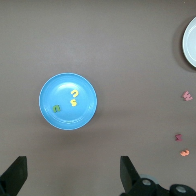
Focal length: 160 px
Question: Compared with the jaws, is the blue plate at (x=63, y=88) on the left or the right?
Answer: For the blue plate at (x=63, y=88), it's left.

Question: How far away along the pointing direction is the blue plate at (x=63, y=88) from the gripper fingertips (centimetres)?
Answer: Roughly 39.9 cm.

